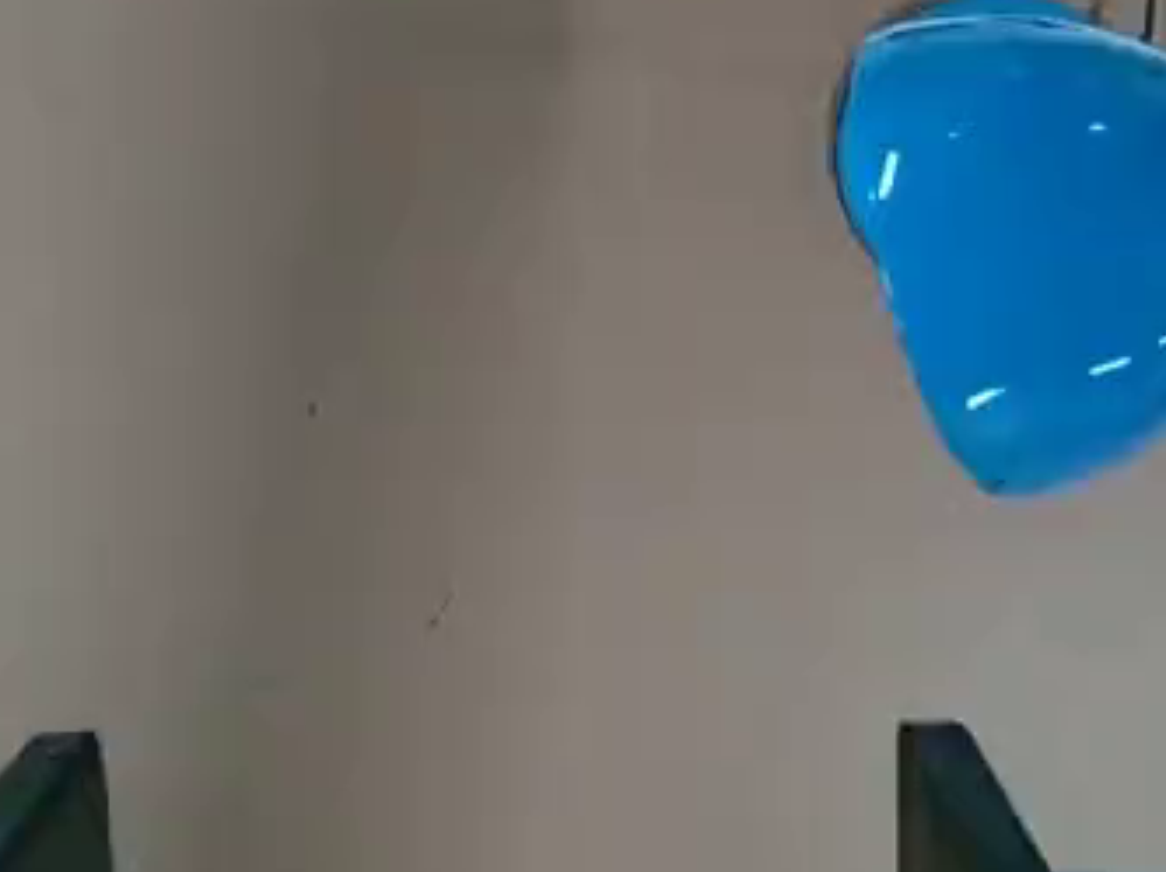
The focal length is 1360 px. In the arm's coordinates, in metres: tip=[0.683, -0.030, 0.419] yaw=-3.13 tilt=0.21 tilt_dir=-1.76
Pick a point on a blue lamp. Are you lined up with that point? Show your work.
Blue lamp: pixel (1087, 211)
Going straight down, the gripper lands at: (532, 480)
Offset right in the picture ≈ 0.108 m
Offset up in the picture ≈ 0.072 m
Picture right, in the arm's axes = (cos(yaw), sin(yaw)) = (cos(-3.13), sin(-3.13)) = (-1.000, -0.012)
Picture up, in the arm's axes = (-sin(yaw), cos(yaw)) = (0.012, -1.000)
Move = offset right × picture right + offset up × picture up = 0.108 × (-1.000, -0.012) + 0.072 × (0.012, -1.000) = (-0.107, -0.073) m
Goal = tip + move = (0.683, -0.030) + (-0.107, -0.073) = (0.576, -0.103) m
Length of the move = √((-0.107)² + (-0.073)²) = 0.130 m
Lined up (within 0.02 m)? 0.130 ≥ 0.02, so no
